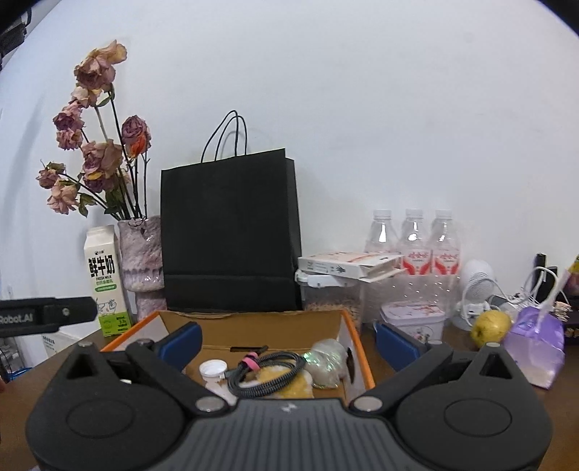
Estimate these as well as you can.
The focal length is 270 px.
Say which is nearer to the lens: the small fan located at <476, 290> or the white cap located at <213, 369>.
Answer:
The white cap.
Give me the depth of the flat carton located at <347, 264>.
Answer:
382 mm.
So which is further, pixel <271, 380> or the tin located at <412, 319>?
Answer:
The tin located at <412, 319>.
